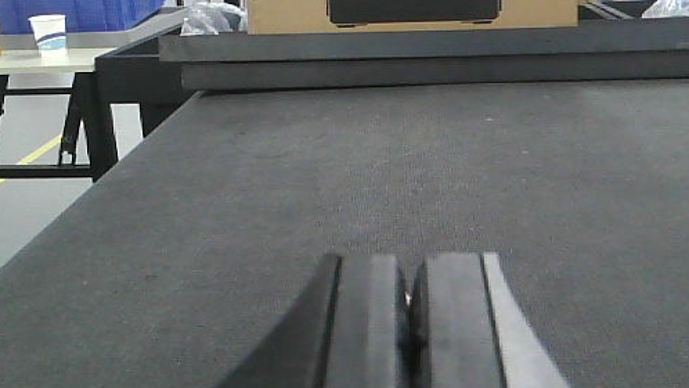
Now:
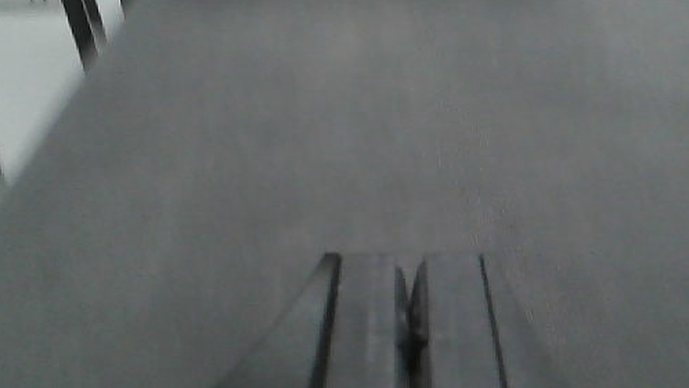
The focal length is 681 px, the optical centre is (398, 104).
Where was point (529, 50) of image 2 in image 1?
[561, 150]
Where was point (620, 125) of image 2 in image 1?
[667, 205]
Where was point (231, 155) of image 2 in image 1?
[247, 233]
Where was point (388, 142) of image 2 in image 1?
[414, 221]
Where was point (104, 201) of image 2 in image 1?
[106, 270]
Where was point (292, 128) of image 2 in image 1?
[313, 211]
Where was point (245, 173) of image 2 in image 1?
[260, 247]
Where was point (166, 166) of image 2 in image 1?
[177, 242]
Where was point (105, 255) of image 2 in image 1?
[98, 314]
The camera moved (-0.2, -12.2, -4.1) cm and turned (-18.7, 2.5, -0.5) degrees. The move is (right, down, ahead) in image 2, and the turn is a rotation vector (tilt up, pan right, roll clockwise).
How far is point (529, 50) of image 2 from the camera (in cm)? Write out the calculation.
Match in image 1: (561, 150)
Lens distortion: small
With the camera's turn undone = (561, 150) rotated by (18.7, -2.5, 0.5) degrees = (535, -74)
Disparity in y = -74 − 50 = -124 px
Pixels from centre = -74 − 104 = -178 px
Depth = (focal length × move down − pixels from centre × move ahead) ÷ disparity = (681 × (-12.2) − (-178) × (-4.1)) ÷ (-124) = (-8308.2 − 729.8) ÷ (-124) = -9038 ÷ (-124) = 72.9 cm
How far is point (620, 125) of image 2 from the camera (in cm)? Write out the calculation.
Match in image 1: (667, 205)
Lens distortion: small
With the camera's turn undone = (667, 205) rotated by (18.7, -2.5, 0.5) degrees = (634, -17)
Disparity in y = -17 − 125 = -142 px
Pixels from centre = -17 − 104 = -121 px
Depth = (focal length × move down − pixels from centre × move ahead) ÷ disparity = (681 × (-12.2) − (-121) × (-4.1)) ÷ (-142) = (-8308.2 − 496.1) ÷ (-142) = -8804.3 ÷ (-142) = 62.0 cm
